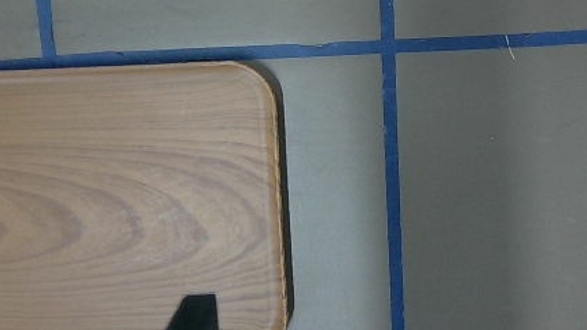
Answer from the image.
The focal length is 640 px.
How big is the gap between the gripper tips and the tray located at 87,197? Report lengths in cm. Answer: 37.1 centimeters
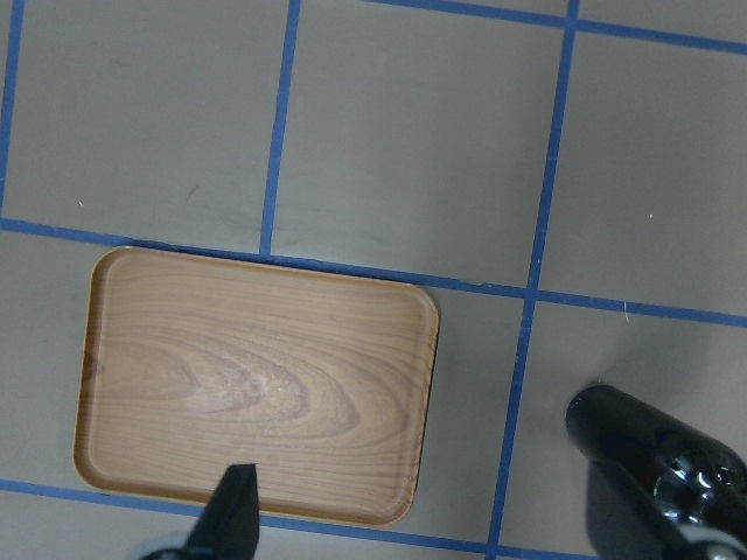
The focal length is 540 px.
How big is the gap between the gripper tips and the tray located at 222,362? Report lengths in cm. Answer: 36.2 centimeters
